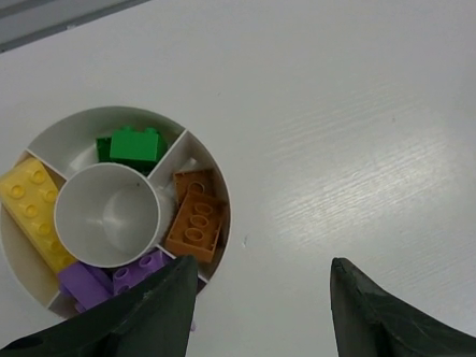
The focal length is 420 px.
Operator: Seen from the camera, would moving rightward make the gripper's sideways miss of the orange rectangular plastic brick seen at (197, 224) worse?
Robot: yes
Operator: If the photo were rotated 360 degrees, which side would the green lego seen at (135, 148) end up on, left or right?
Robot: left
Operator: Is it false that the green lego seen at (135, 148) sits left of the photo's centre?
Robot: no
